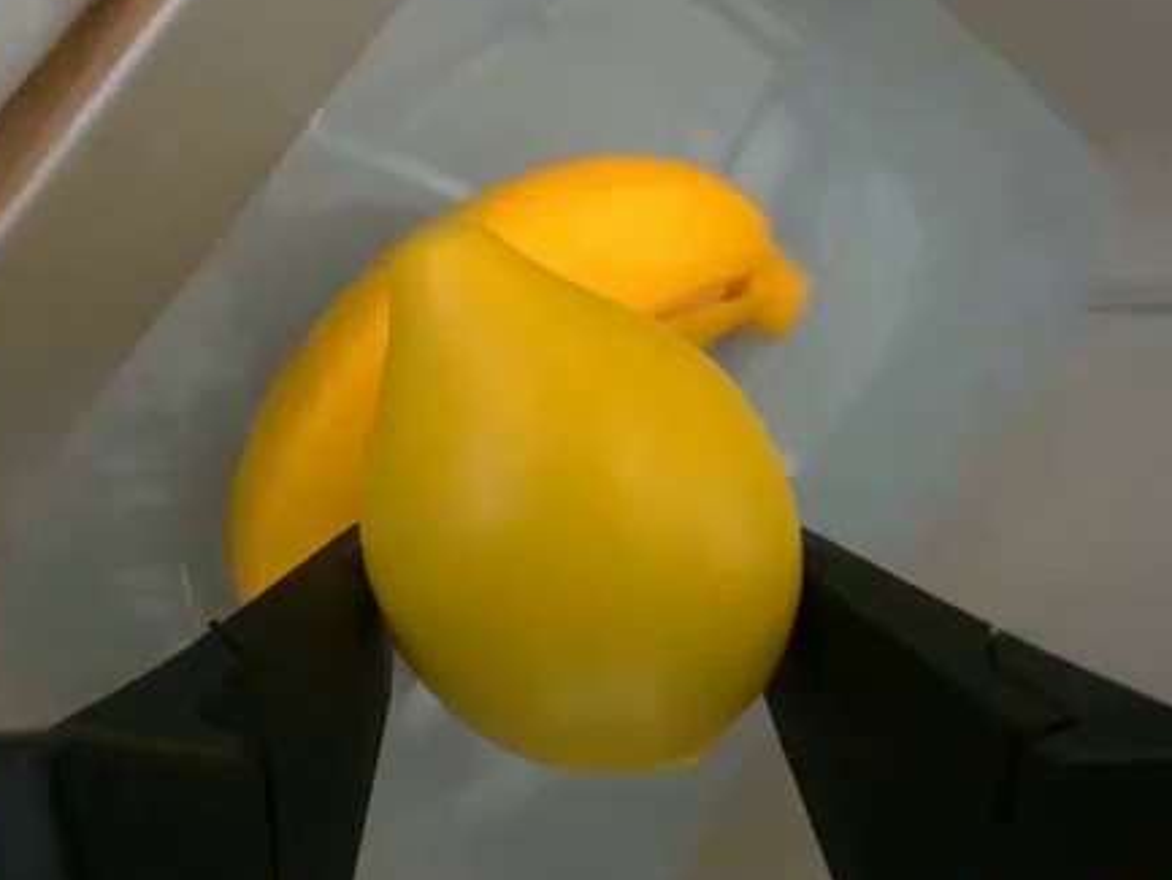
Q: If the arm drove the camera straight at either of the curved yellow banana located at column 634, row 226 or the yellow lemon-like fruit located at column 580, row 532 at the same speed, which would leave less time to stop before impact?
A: The yellow lemon-like fruit.
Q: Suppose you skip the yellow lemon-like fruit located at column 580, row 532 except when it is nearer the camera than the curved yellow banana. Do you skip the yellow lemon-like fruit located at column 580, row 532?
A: No.
